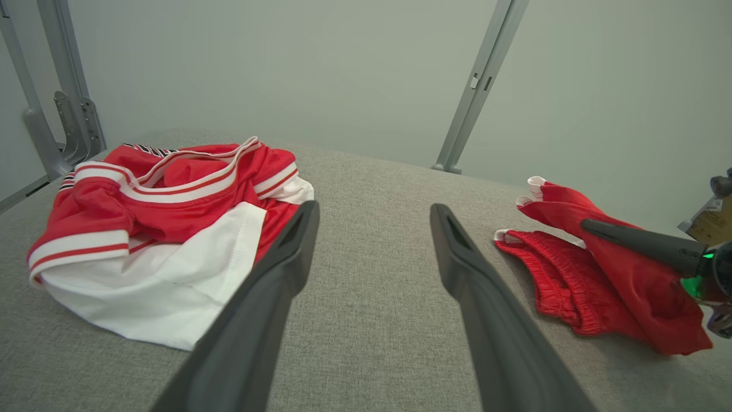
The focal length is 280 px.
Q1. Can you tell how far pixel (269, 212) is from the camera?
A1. 25.4 cm.

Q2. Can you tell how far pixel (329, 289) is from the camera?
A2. 22.5 cm.

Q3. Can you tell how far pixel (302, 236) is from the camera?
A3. 8.6 cm.

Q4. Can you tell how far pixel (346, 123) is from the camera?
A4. 72.5 cm.

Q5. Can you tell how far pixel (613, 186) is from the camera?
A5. 85.5 cm.

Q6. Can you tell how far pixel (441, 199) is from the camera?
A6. 37.6 cm.

